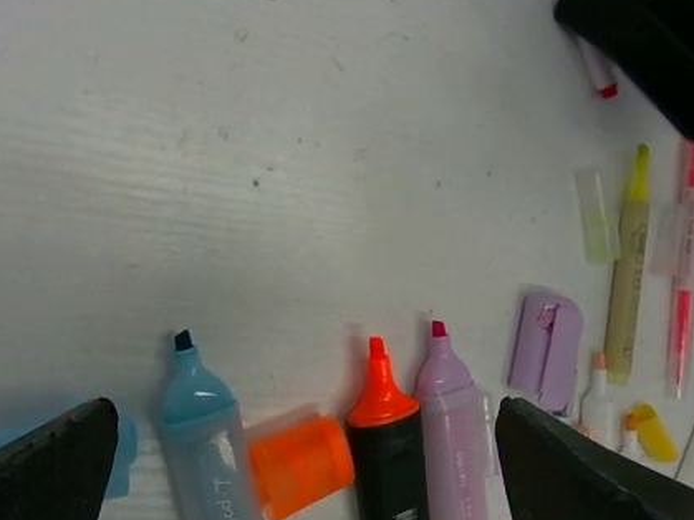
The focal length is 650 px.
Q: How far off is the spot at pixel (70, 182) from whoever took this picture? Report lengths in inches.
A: About 7.1 inches
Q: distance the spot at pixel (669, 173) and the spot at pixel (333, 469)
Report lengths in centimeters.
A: About 21.0 centimeters
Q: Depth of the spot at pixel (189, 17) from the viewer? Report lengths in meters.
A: About 0.195 meters
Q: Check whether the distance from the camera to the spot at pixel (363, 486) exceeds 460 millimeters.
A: No
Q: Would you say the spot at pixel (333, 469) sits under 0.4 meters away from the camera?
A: Yes
